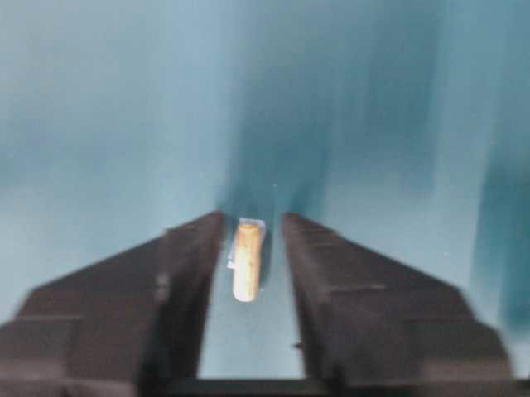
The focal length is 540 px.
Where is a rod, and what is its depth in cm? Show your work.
Location: (246, 257)
Opposite edges: (243, 301), (250, 222)
Size in the image = sqrt((250 - 243)^2 + (301 - 222)^2) = 79 px
Real size: about 2.7 cm
Depth = focal length * real size / size in the image = 540 * 2.7 / 79 = 18.5 cm
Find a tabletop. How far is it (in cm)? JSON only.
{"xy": [98, 124], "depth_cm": 17.6}
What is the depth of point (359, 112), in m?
0.171
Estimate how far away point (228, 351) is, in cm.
19.7
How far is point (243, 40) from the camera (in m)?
0.167
